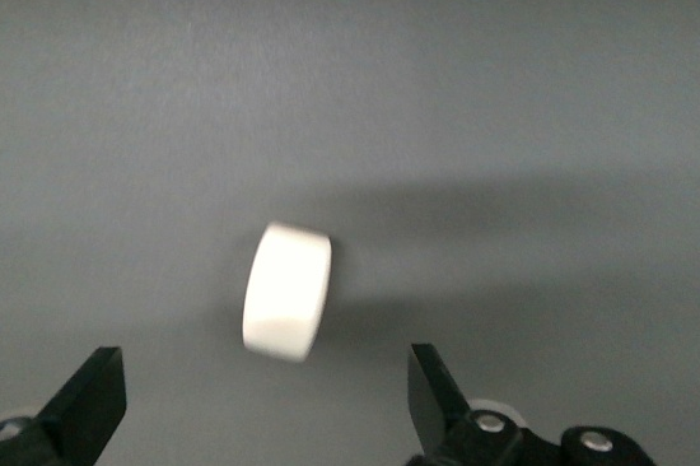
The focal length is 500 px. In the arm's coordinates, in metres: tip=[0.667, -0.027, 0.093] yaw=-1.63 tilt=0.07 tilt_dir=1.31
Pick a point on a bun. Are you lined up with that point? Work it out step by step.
Bun: pixel (288, 292)
Where the gripper would land: (285, 321)
Offset right in the image ≈ 0.001 m
Offset up in the image ≈ 0.012 m
Image right, in the arm's axes = (cos(yaw), sin(yaw)) = (cos(-1.63), sin(-1.63)) = (-0.059, -0.998)
Image up, in the arm's axes = (-sin(yaw), cos(yaw)) = (0.998, -0.059)
Move = offset right × image right + offset up × image up = 0.001 × (-0.059, -0.998) + 0.012 × (0.998, -0.059) = (0.012, -0.002) m
Target = tip + move = (0.667, -0.027) + (0.012, -0.002) = (0.679, -0.029) m
Length of the move = √(0.012² + (-0.002)²) = 0.012 m
Lined up (within 0.02 m)? 0.012 < 0.02, so yes
